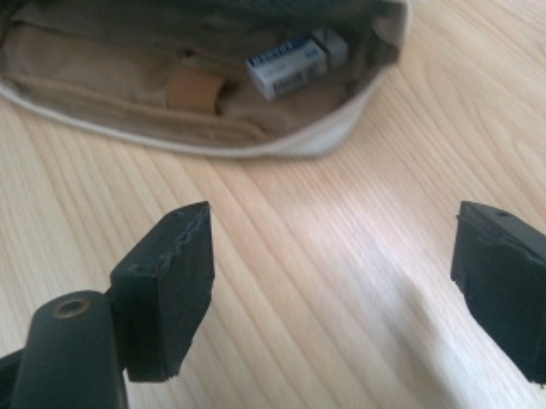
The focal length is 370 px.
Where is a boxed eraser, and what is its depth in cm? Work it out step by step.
Position in the image: (285, 67)
Edges: (290, 41), (308, 82)
Size in pixels = sqrt((308 - 290)^2 + (82 - 41)^2) = 45 px
Physical size: about 2.0 cm
Depth = focal length * physical size / size in pixels = 370 * 2.0 / 45 = 16.4 cm
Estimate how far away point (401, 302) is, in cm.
13.2
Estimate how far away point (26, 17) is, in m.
0.201
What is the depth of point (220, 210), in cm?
15.5
